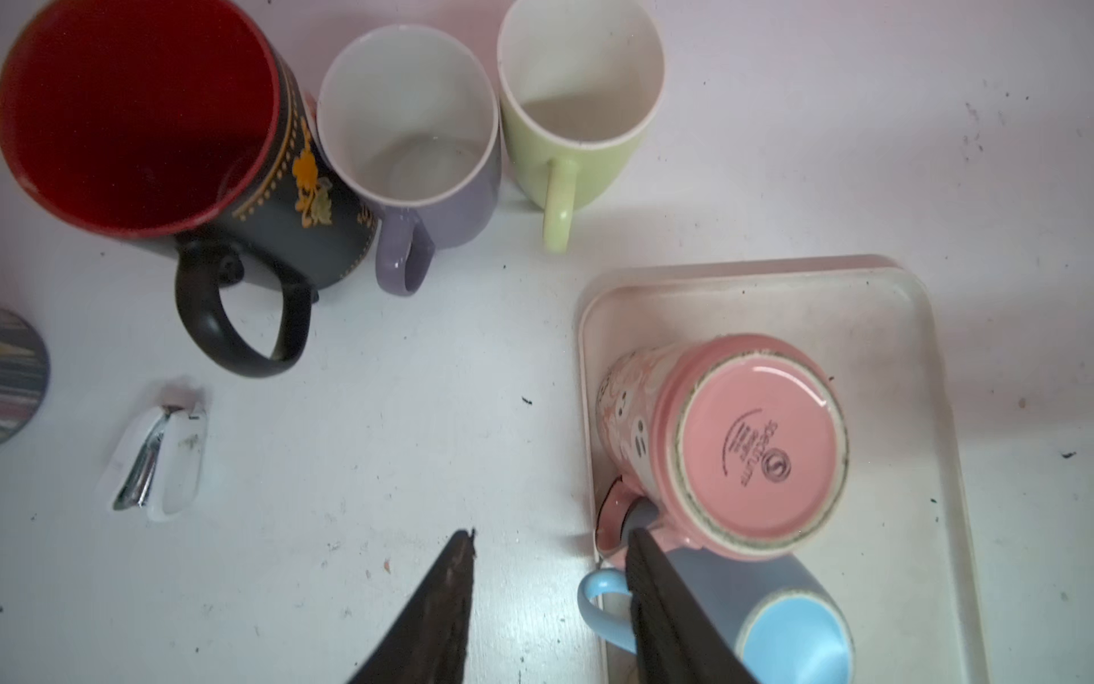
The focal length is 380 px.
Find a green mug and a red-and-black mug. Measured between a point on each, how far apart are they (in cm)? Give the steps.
Green mug: pixel (580, 77), depth ≈ 22.0 cm
Red-and-black mug: pixel (141, 118), depth ≈ 18.6 cm
Gap in the image plane ≈ 22.1 cm
Depth gap = 22.0 - 18.6 = 3.4 cm
Total distance = sqrt(gap in the image plane^2 + depth gap^2) = sqrt(22.1^2 + 3.4^2) = 22.4 cm
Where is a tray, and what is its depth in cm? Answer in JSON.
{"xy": [888, 308], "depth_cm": 29.1}
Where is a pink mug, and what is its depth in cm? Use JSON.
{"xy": [758, 443], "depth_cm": 15.7}
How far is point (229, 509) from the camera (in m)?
0.24
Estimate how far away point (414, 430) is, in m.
0.26
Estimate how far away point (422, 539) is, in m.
0.25
